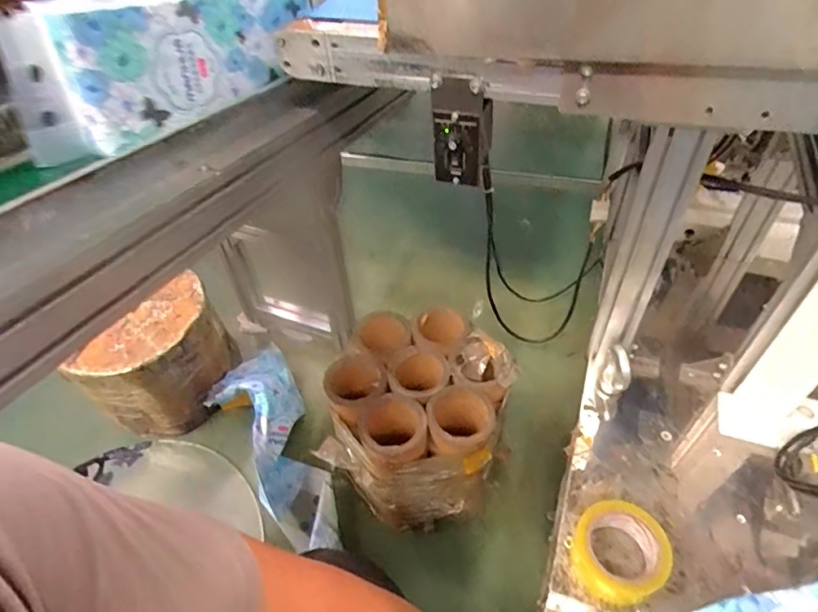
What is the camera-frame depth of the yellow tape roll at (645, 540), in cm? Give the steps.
Edges: (621, 499), (621, 608)
Actual size across the line of sight ≈ 13.5 cm
Size in pixels = 608 − 499 = 109 px
Focal length ≈ 500 px
Distance from the camera = focal length × actual size / size in pixels = 500 × 13.5 / 109 = 61.9 cm
